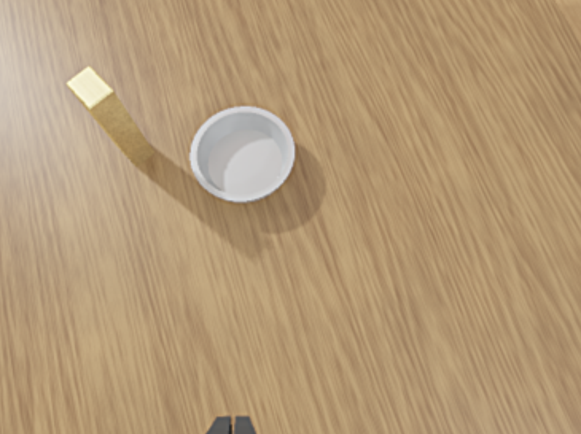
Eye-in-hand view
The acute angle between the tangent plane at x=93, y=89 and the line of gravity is 89°.
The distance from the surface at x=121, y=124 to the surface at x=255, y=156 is 3.1 inches.
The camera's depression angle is 70°.
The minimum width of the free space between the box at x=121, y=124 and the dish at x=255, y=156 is 1.1 inches.
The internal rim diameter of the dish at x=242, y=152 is 2.2 inches.
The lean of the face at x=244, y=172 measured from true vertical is 90°.
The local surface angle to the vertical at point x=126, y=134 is 0°.
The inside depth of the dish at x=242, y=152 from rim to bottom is 0.5 inches.
